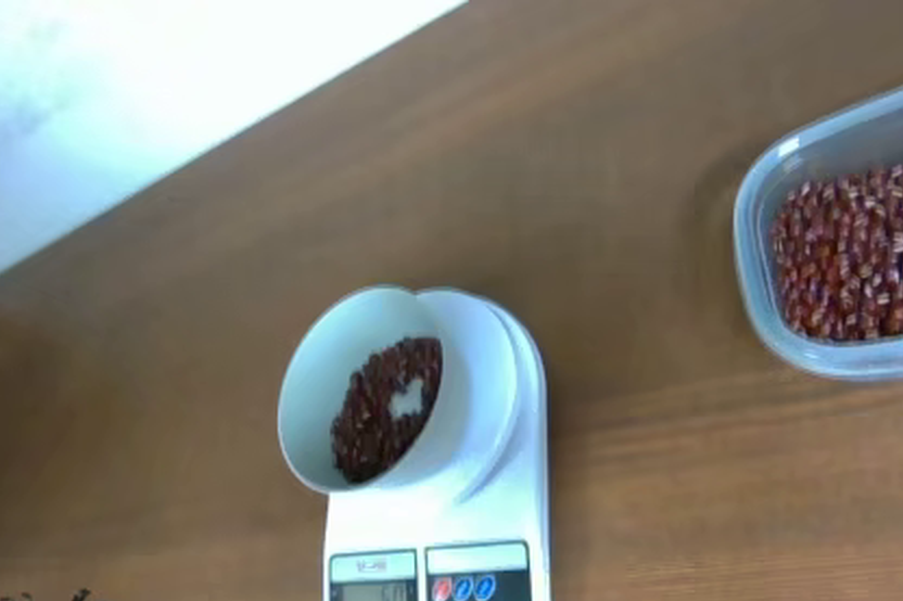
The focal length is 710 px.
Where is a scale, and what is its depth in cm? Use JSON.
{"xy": [435, 550], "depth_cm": 40.5}
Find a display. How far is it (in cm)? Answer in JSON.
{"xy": [372, 599], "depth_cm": 42.1}
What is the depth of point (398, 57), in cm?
61.8
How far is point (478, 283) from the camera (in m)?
0.48
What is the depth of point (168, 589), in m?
0.55
